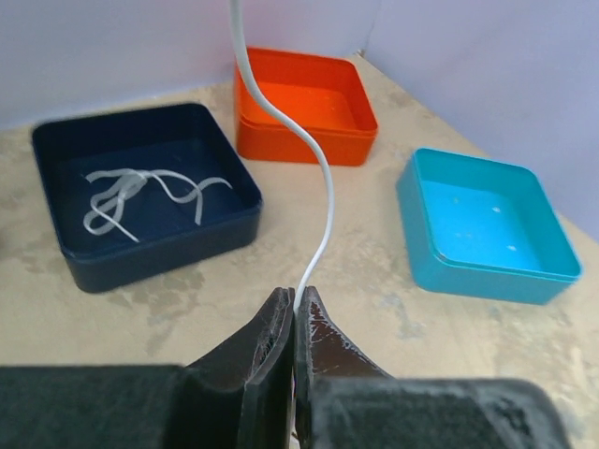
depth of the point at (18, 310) About 35.2 centimeters.
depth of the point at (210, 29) About 56.6 centimeters.
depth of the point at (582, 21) About 50.2 centimeters.
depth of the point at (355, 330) About 39.9 centimeters.
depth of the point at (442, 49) About 67.3 centimeters.
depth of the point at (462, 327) About 42.5 centimeters.
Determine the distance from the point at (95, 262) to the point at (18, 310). About 8.5 centimeters.
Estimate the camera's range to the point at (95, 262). About 33.9 centimeters.
